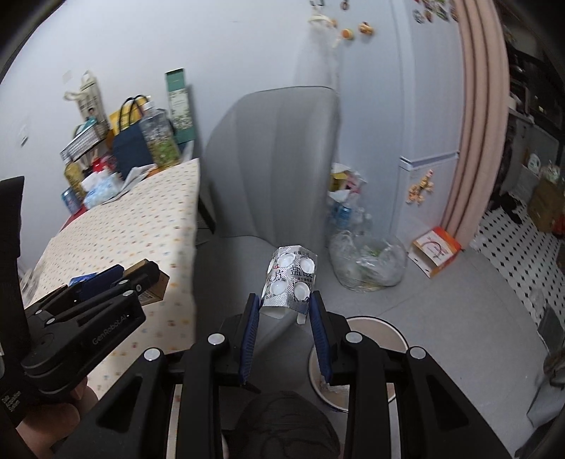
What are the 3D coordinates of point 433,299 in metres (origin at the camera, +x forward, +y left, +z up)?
(0.866, -0.758, -0.286)

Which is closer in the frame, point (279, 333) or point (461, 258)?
point (279, 333)

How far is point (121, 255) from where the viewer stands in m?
0.30

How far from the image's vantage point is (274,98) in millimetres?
493

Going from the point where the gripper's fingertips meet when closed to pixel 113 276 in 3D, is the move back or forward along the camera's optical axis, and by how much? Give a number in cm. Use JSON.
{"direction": "forward", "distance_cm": 2.6}

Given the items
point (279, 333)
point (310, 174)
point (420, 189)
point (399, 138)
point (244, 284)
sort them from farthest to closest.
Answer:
point (420, 189)
point (399, 138)
point (244, 284)
point (279, 333)
point (310, 174)

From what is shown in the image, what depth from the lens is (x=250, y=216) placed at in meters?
0.70

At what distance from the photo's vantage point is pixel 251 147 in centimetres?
57.1

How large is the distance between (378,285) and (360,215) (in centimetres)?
35.8

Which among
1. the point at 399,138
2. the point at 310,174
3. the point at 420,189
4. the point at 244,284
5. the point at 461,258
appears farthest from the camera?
the point at 461,258

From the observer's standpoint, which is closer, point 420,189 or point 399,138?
point 399,138

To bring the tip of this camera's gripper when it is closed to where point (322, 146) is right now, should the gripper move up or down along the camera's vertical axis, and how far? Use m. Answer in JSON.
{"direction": "up", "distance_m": 0.204}

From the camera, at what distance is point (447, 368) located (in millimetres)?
611

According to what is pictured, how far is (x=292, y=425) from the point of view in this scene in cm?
24.9

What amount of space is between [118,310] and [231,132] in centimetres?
62.5

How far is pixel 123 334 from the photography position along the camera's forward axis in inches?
3.30

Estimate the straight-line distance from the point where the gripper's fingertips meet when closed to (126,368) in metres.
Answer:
0.20

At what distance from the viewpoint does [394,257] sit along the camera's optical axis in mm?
814

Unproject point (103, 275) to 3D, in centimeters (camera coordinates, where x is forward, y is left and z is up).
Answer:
(14.7, 16.4, -3.1)

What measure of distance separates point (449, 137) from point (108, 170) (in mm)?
1370

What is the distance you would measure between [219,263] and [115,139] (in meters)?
0.59

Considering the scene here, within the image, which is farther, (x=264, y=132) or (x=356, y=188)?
(x=356, y=188)

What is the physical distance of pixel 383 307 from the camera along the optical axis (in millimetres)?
907

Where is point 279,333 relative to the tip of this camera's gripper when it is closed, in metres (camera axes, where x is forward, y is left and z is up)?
(0.378, 0.008, -0.192)

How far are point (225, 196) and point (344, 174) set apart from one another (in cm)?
69.7

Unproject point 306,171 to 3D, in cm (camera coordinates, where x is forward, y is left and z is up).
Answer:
(38.7, -4.4, 13.2)

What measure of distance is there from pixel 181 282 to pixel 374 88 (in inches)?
36.51
